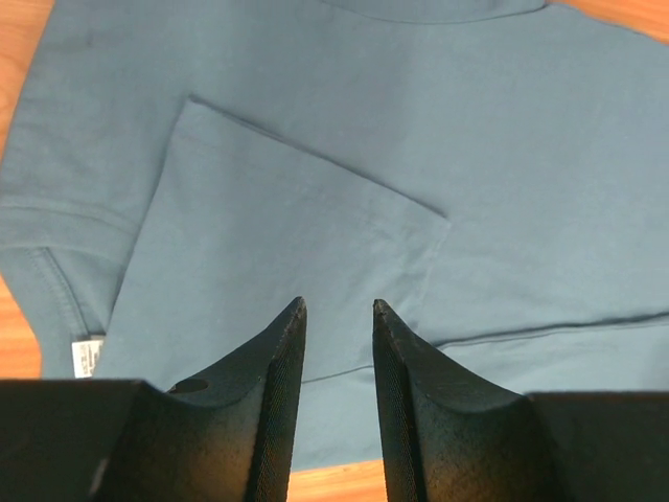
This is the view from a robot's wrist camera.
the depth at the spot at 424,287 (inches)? Roughly 12.1 inches.
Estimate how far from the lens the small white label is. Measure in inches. Roughly 9.9 inches.
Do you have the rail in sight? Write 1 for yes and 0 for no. 0
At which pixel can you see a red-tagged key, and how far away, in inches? Not visible.
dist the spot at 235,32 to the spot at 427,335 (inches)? Roughly 9.7 inches.
